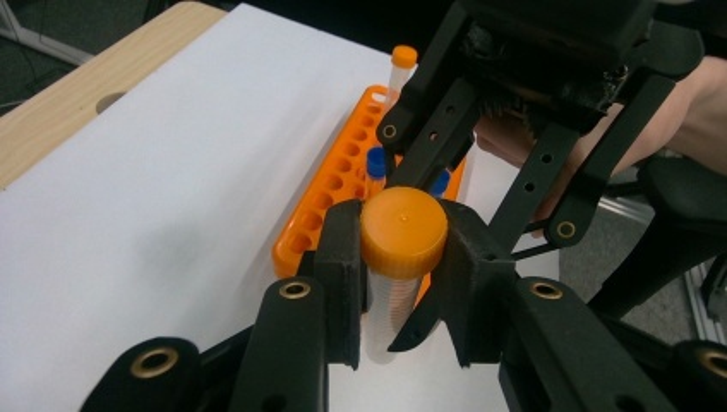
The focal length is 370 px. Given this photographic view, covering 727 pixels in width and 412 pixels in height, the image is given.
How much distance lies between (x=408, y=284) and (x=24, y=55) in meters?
1.819

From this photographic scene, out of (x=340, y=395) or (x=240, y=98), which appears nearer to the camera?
(x=340, y=395)

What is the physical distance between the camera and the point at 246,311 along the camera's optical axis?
296mm

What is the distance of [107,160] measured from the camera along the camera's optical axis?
35.6cm

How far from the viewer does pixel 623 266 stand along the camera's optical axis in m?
0.536

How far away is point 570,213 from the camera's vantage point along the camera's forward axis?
4.89 inches

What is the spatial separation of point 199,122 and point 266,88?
0.095 meters

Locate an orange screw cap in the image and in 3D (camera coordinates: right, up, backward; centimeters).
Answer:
(403, 236), at (1.0, -0.7, -8.7)

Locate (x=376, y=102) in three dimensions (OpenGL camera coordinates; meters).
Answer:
(0.016, 0.111, -0.400)

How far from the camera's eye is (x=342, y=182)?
1.077 ft

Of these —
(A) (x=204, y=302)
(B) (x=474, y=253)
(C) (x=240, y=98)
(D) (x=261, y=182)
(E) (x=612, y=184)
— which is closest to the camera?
(B) (x=474, y=253)

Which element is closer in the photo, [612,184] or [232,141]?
[232,141]

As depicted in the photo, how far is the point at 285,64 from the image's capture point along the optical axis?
48.7cm

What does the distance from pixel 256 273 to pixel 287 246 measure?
55 mm

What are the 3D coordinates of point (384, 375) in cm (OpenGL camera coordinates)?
(1.8, -13.1, -28.6)

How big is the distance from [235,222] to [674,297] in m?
1.431

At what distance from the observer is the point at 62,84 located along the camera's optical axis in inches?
17.00

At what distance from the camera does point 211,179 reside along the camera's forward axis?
363 millimetres
